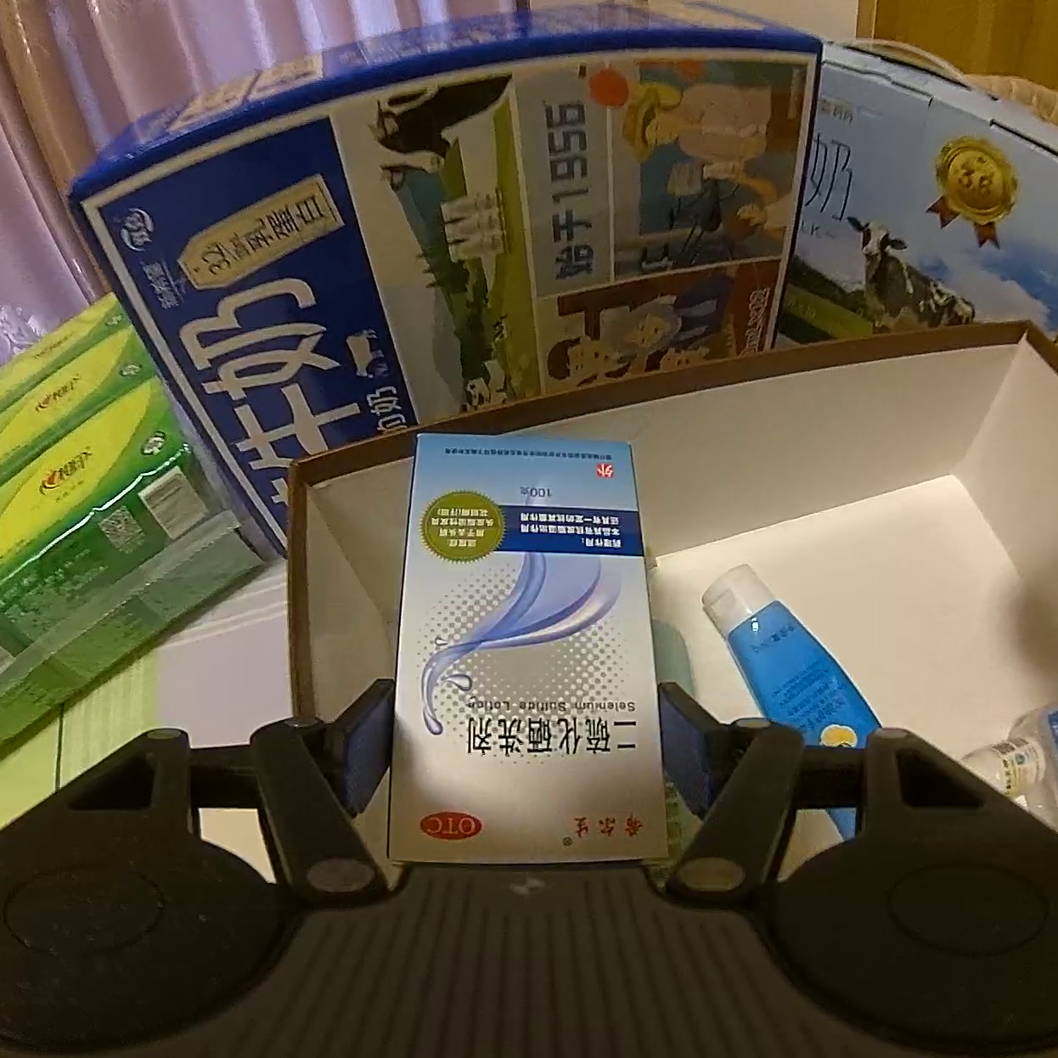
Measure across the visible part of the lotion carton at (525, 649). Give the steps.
Physical size ≈ 5.3 cm
Opposite edges: (396, 647), (652, 651)
Size in pixels = sqrt((652 - 396)^2 + (651 - 647)^2) = 256 px
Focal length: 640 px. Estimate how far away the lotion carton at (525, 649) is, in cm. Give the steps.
Depth = focal length * physical size / size in pixels = 640 * 5.3 / 256 = 13.2 cm
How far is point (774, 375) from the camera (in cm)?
21.6
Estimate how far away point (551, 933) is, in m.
0.053
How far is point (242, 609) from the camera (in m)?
0.302
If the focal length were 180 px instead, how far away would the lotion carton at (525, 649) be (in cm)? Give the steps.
Depth = focal length * physical size / size in pixels = 180 * 5.3 / 256 = 3.7 cm
